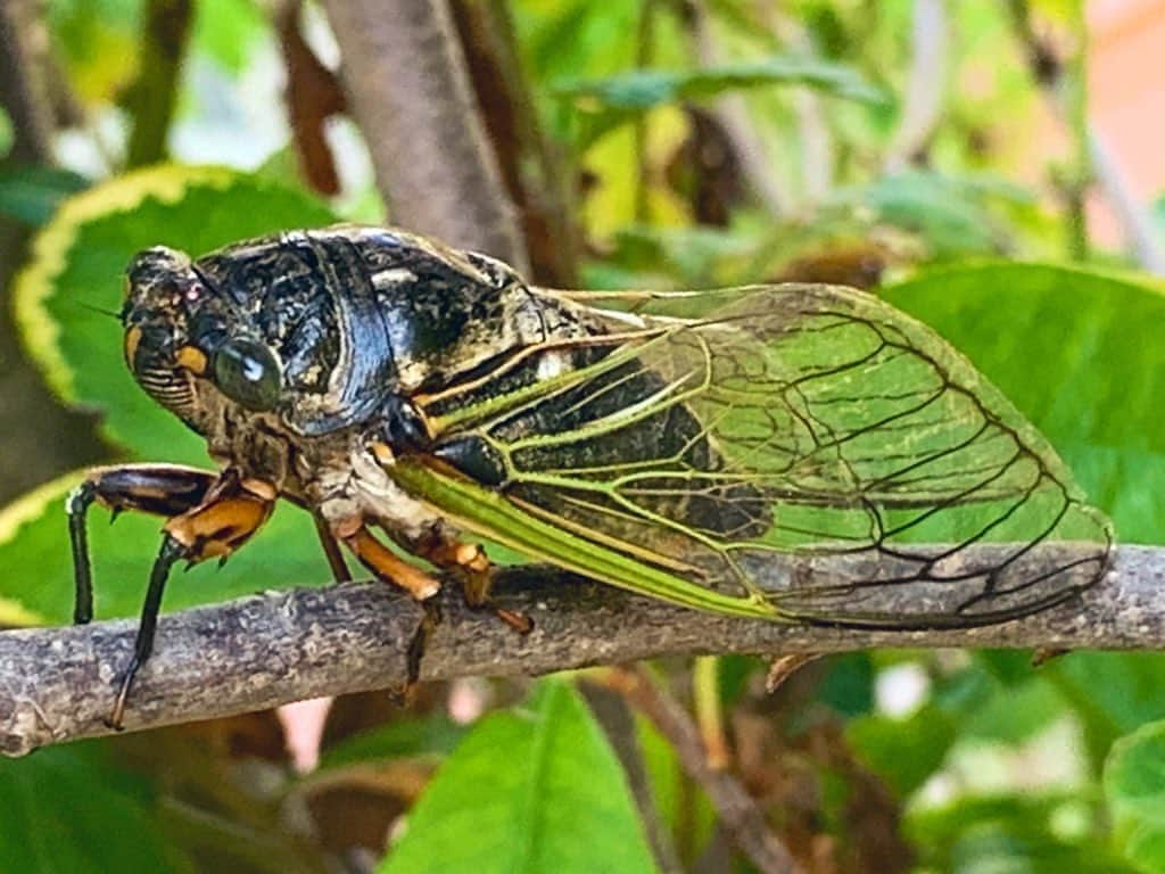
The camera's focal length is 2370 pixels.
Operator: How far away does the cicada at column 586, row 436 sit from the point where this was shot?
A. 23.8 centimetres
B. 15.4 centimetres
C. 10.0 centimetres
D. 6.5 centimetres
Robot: C
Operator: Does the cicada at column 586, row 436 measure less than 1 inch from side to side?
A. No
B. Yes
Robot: B
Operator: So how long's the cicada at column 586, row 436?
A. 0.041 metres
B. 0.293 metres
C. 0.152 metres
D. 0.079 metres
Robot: A
